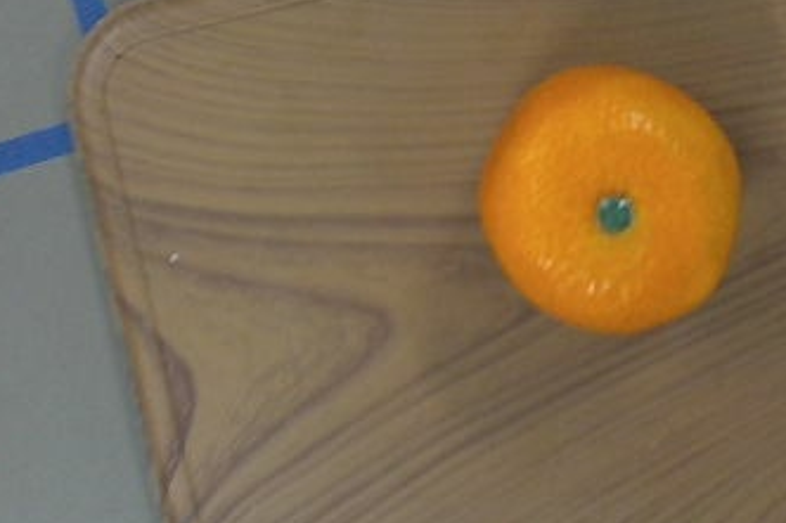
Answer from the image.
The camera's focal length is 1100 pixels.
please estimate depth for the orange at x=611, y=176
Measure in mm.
The orange at x=611, y=176 sits 284 mm from the camera.

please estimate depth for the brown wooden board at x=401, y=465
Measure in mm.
The brown wooden board at x=401, y=465 sits 342 mm from the camera.

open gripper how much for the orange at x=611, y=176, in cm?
The breadth of the orange at x=611, y=176 is about 6.6 cm.

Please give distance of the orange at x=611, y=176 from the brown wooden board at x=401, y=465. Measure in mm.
Going straight from the orange at x=611, y=176 to the brown wooden board at x=401, y=465 covers 122 mm.

